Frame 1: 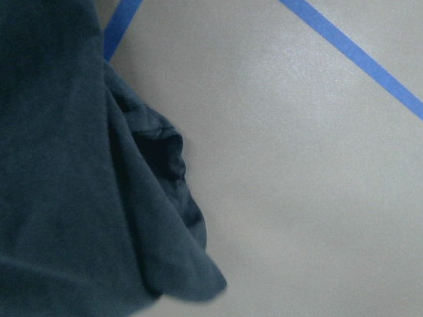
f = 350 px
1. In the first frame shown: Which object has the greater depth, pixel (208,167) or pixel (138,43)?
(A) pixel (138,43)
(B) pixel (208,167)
(B)
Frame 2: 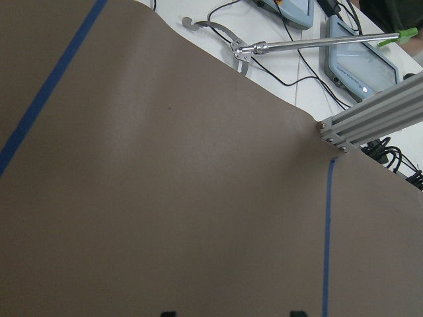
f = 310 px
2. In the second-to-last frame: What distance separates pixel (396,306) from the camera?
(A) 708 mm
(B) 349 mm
(B)
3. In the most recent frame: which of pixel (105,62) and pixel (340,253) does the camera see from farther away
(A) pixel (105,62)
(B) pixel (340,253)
(B)
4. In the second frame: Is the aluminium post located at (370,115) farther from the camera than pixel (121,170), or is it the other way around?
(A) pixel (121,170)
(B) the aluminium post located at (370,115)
(B)
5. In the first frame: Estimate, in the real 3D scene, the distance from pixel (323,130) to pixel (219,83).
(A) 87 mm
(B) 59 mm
(A)
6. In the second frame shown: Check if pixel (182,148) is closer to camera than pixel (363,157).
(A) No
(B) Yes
(B)
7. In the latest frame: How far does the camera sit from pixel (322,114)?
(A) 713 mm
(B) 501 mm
(A)
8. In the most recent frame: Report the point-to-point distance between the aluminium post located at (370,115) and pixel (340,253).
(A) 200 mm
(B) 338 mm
(A)
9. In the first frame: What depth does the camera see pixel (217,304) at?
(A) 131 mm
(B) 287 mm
(B)
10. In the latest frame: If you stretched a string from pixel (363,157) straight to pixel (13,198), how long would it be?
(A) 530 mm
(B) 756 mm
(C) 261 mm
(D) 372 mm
(A)
